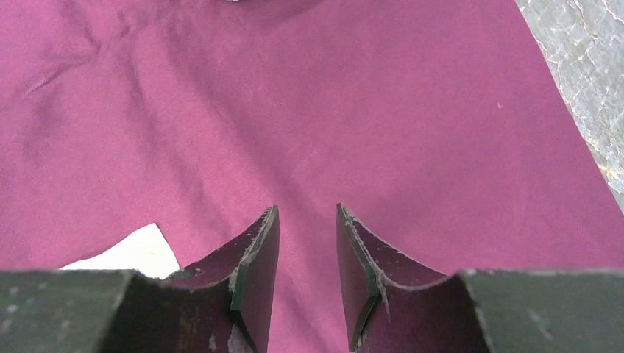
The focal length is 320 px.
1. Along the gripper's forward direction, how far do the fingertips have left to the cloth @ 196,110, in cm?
10.8cm more.
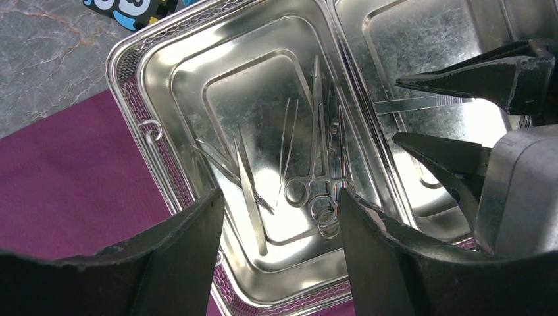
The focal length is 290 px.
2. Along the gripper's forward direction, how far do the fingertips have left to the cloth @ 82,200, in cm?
7.2cm more.
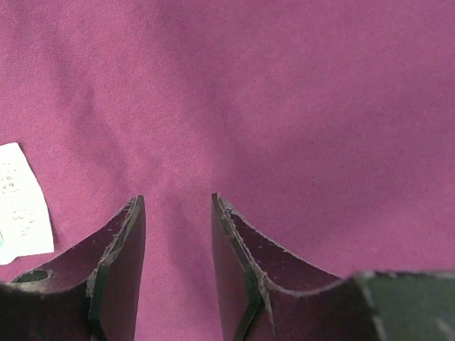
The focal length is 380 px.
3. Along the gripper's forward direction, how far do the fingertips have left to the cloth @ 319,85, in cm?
6.5cm more.
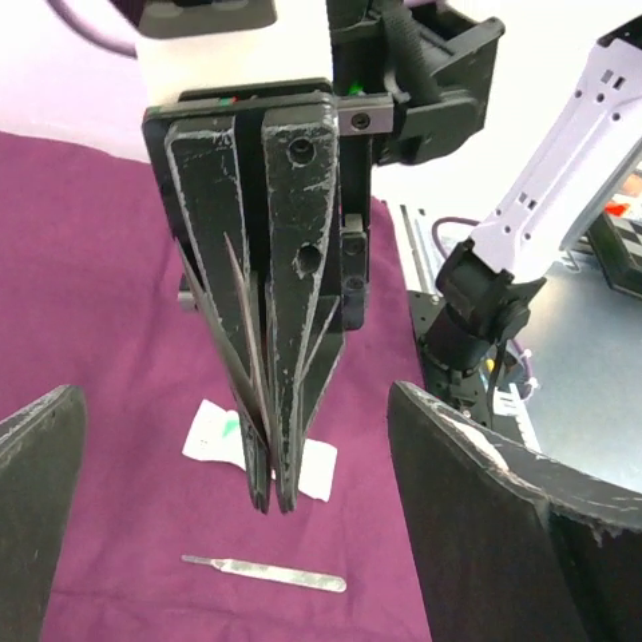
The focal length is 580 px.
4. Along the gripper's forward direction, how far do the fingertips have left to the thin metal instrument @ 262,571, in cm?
4.8cm more.
